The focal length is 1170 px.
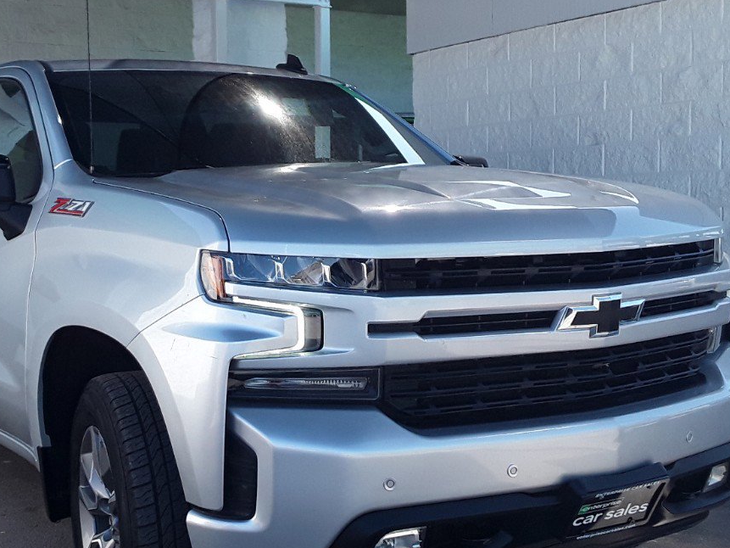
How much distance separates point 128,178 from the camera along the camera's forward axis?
384 cm

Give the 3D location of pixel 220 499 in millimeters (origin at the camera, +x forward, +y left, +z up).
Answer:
(2885, 362, -563)

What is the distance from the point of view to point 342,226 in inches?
119

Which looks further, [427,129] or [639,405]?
[427,129]

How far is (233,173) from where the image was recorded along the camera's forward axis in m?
3.89

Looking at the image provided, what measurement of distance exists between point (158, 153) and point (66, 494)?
1248 millimetres

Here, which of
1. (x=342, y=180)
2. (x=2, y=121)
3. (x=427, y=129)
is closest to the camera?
(x=342, y=180)

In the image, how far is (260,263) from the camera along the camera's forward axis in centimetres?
297

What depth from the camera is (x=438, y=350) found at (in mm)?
2996

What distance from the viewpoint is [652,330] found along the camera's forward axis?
3.45 meters

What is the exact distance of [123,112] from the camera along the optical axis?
428 cm

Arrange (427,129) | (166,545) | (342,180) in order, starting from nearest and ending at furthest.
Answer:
(166,545) → (342,180) → (427,129)

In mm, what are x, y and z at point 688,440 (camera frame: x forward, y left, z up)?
(3417, -929, -480)

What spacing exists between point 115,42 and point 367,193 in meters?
9.27

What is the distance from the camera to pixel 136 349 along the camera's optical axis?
3123 mm

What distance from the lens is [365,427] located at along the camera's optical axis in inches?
112

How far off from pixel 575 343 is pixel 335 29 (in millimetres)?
15262

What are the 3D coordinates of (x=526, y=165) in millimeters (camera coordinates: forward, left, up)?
(8858, -1206, 807)

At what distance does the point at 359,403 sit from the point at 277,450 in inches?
10.5

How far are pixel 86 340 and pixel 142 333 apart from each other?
0.54 m

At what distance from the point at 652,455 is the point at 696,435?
0.74 feet

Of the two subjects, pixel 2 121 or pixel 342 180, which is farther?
pixel 2 121

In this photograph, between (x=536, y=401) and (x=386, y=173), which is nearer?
(x=536, y=401)
